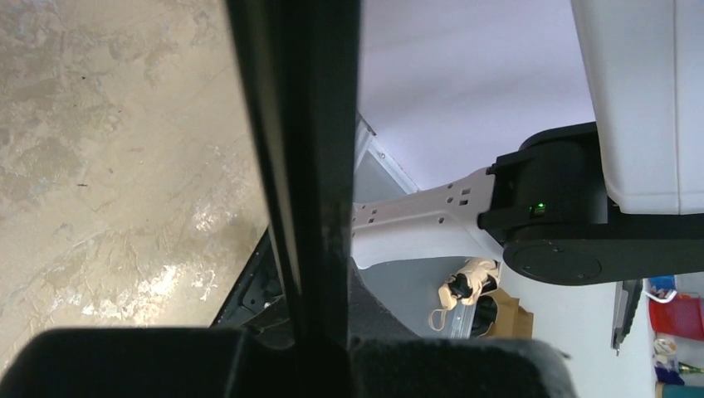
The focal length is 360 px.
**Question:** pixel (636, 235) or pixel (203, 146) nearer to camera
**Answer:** pixel (636, 235)

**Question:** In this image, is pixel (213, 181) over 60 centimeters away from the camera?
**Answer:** No

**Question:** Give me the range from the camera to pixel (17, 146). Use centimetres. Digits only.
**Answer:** 33.0

